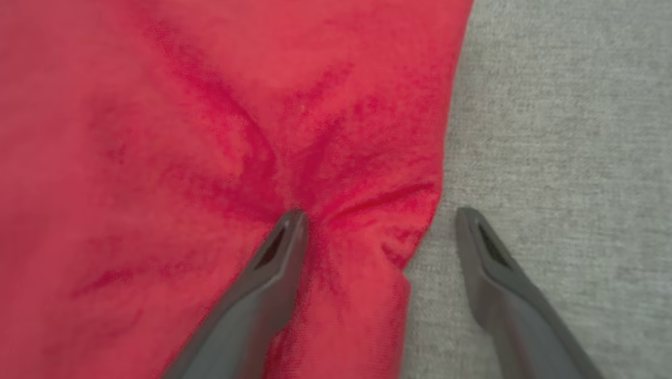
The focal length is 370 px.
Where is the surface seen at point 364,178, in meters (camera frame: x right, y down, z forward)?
(0.008, -0.003, 0.101)

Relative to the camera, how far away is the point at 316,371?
83 millimetres

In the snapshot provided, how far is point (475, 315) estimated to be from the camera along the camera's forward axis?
0.275 feet

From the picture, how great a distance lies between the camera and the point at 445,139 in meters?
0.108

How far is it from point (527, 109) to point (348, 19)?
0.193ft

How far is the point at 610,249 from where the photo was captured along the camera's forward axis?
0.084 metres

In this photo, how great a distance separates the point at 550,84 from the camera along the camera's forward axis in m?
0.109

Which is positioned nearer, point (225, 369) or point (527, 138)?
point (225, 369)

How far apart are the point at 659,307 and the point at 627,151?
41 millimetres

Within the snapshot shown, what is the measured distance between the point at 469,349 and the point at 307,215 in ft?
0.173

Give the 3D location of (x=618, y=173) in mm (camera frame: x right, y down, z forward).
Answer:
(74, -4, 91)

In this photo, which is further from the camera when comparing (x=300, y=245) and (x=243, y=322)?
(x=300, y=245)

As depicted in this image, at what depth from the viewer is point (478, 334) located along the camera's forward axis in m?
0.084

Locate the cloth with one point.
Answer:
[111,184]

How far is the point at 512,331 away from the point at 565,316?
21 millimetres

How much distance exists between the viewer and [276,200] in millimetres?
104

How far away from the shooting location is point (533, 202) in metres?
0.093

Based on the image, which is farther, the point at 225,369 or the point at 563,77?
the point at 563,77
